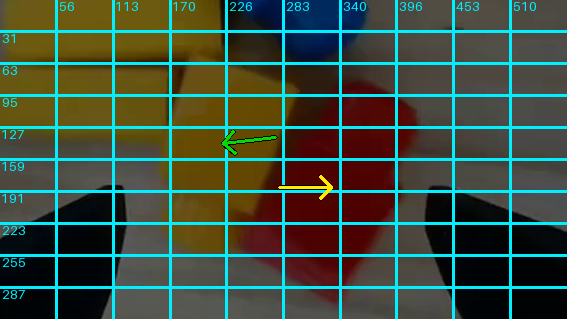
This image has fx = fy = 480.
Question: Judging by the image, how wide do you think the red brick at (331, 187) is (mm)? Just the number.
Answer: 31

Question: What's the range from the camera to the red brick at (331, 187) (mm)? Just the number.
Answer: 128

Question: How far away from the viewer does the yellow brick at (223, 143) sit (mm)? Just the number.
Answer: 133

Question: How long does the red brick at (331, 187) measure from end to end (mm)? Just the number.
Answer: 58

